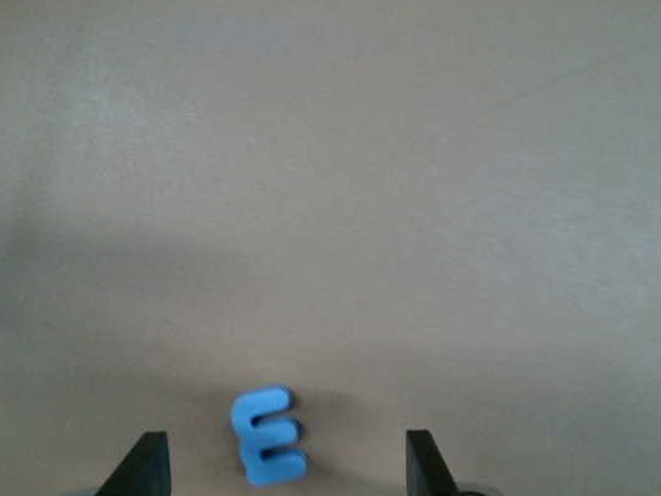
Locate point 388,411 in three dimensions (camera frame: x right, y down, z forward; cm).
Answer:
(2.4, 6.9, 20.1)

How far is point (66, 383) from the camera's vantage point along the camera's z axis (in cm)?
20.0

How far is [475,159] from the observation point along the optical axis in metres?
0.202

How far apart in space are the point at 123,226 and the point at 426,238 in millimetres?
127

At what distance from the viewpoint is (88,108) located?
0.661 feet

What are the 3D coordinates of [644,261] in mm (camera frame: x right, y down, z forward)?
(130, 6, 203)

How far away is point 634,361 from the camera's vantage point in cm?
20.2

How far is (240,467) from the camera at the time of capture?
201 mm

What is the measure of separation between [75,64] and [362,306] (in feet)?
0.513

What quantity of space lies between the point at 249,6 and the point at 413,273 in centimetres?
12.9

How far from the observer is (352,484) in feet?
0.660

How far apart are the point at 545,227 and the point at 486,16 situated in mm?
90

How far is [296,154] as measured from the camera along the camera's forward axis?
0.662 feet

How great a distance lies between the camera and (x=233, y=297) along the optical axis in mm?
201

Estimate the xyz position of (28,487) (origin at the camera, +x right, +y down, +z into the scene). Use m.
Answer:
(-0.131, 0.104, 0.200)

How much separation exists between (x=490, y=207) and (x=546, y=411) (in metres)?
0.089

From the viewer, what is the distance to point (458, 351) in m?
0.202

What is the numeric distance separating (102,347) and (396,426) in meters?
0.129
